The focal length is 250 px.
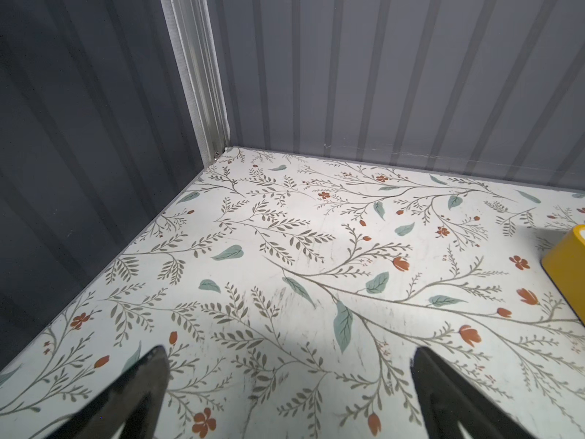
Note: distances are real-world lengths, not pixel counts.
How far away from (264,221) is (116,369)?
0.180 m

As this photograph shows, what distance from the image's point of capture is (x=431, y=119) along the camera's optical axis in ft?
1.171

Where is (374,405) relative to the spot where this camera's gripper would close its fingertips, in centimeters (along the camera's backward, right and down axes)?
(-6.6, 5.4, 6.4)

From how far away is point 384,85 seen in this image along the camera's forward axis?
1.138ft

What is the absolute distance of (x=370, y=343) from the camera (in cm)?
19.0

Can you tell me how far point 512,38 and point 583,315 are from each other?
281 mm

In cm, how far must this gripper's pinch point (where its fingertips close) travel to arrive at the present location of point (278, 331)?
10.9

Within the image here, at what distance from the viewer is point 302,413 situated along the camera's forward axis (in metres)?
0.159

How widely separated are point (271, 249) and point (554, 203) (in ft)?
1.170

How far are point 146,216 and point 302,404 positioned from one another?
0.986 ft

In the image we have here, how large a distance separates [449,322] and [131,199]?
370 millimetres

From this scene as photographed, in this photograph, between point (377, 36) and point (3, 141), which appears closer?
point (3, 141)

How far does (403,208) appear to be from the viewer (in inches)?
11.98

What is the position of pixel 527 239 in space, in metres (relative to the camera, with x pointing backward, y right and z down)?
(-0.264, 0.252, 0.020)

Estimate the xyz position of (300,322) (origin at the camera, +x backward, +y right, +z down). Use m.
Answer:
(-0.203, 0.006, 0.080)

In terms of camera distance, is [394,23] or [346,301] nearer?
[346,301]

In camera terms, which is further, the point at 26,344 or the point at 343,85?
the point at 343,85

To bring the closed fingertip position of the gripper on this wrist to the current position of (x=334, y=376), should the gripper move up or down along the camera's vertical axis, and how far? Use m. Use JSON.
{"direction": "down", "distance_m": 0.054}

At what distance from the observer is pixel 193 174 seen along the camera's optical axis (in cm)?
41.7

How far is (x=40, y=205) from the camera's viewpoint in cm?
22.7

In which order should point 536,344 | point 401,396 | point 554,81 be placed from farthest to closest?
point 554,81
point 536,344
point 401,396

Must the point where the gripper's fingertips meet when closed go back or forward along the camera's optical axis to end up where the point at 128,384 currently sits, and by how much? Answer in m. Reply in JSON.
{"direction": "back", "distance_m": 0.022}

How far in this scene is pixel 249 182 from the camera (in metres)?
0.355

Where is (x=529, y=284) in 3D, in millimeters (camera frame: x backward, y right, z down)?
(-225, 217, 55)

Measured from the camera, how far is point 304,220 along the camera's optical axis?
0.957 feet

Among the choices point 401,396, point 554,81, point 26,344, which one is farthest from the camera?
point 554,81

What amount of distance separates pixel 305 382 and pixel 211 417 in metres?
0.064
